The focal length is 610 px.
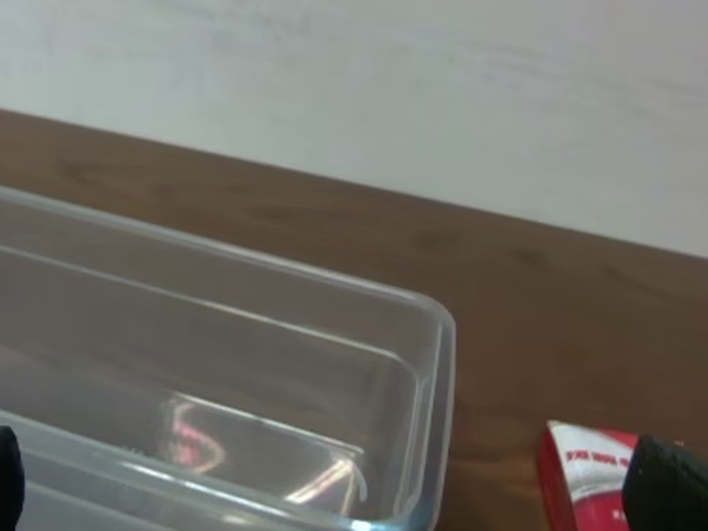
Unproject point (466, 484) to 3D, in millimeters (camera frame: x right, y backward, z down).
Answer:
(58, -324, 115)

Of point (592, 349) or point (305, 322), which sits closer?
point (305, 322)

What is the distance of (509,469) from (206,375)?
0.572ft

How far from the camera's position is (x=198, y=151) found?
0.623 meters

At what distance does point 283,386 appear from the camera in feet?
1.106

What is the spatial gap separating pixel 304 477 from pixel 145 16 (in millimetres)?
459

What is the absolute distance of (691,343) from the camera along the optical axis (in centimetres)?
47.5

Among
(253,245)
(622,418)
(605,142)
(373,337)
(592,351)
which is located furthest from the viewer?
(605,142)

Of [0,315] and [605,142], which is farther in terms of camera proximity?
[605,142]

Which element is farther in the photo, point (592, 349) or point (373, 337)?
point (592, 349)

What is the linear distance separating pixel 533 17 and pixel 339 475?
409mm

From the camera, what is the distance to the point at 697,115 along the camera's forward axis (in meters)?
0.540

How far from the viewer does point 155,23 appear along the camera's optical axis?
56.2cm

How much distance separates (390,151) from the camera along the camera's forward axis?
0.593 meters

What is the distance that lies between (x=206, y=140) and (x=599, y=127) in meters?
0.375

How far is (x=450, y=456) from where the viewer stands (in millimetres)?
339

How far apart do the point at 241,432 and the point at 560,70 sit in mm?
412

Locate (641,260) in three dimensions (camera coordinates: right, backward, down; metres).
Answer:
(0.267, -0.582, -0.005)

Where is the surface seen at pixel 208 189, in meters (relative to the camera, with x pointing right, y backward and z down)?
(-0.135, -0.557, -0.070)

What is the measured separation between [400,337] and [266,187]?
0.319m

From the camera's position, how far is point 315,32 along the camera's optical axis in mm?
548

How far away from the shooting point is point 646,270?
0.569 m

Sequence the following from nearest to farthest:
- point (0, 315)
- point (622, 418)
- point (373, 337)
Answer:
point (373, 337) → point (0, 315) → point (622, 418)
